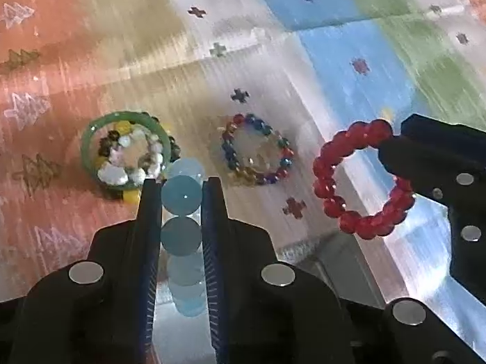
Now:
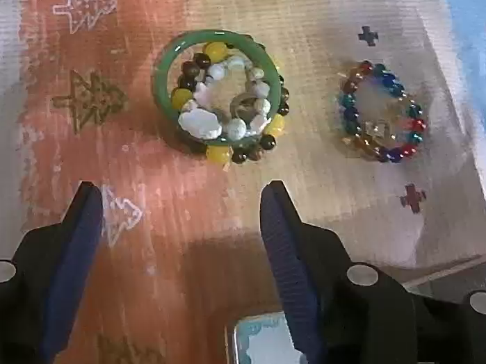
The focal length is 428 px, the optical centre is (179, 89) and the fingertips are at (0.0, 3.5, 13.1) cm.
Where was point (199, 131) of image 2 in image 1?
[111, 180]
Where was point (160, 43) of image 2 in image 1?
[83, 127]
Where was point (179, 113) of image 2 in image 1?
[97, 170]
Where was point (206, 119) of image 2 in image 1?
[116, 171]
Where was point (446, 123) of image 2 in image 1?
[314, 147]
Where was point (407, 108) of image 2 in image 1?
[277, 142]
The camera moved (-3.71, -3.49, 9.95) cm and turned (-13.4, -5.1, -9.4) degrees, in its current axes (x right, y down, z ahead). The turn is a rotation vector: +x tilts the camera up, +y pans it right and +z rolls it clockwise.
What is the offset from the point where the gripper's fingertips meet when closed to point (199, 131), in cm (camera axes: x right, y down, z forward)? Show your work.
In image 1: (111, 180)
Lens distortion: small
Without the rotation = (111, 180) rotated by (13.4, 5.1, 9.4) degrees = (145, 70)
Disparity in y = 70 - 131 = -61 px
Pixels from centre = 70 - 89 = -19 px
Depth = (focal length * move down - pixels from centre * move ahead) / disparity = (428 * (-3.49) - (-19) * 9.95) / (-61) = (-1493.72 - (-189.05)) / (-61) = -1304.67 / (-61) = 21.4 cm
Right of the camera = (x - centre x) * depth / focal length = (199 - 179) * 21.4 / 428 = 1.0 cm
Down from the camera = (y - centre y) * depth / focal length = (131 - 89) * 21.4 / 428 = 2.1 cm
From the fingertips = (right, down, depth) - fingertips = (1.0, 2.1, 21.4) - (0.0, 3.5, 13.1) = (1.0, -1.4, 8.3) cm
Between the fingers? no
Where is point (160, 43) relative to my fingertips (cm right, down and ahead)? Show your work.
In image 1: (83, 127)
Lens distortion: too large to triangulate
Depth ~ 26.7 cm
Right of the camera = (x - centre x) * depth / focal length = (160 - 179) * 26.7 / 428 = -1.2 cm
Down from the camera = (y - centre y) * depth / focal length = (43 - 89) * 26.7 / 428 = -2.9 cm
From the fingertips = (right, down, depth) - fingertips = (-1.2, -2.9, 26.7) - (0.0, 3.5, 13.1) = (-1.2, -6.4, 13.6) cm
Between the fingers? no
